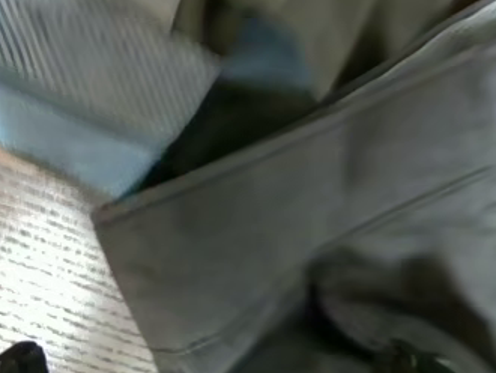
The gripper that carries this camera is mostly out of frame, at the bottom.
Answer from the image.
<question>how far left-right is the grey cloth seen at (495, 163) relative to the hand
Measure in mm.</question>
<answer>My estimate is 87 mm right.</answer>
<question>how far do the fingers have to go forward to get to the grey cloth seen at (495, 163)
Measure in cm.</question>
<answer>6.8 cm from the fingertips.</answer>
